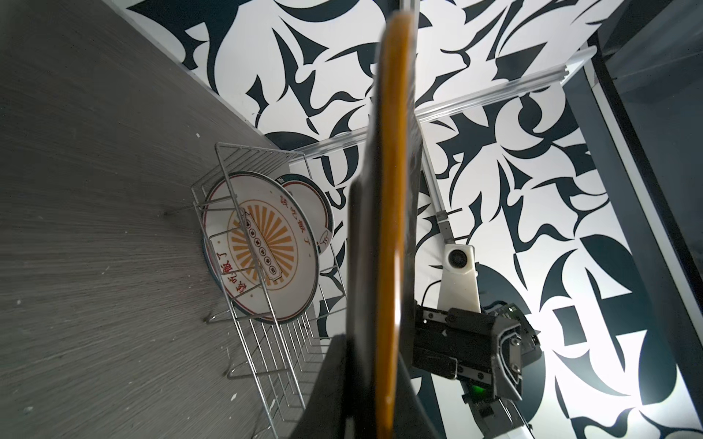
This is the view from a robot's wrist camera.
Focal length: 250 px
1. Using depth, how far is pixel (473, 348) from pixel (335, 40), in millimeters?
542
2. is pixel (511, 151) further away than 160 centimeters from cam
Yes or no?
No
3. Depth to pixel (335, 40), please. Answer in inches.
19.5
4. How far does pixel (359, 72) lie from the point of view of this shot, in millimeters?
598
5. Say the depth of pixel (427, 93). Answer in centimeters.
74.1
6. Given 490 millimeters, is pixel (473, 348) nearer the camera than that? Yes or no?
Yes
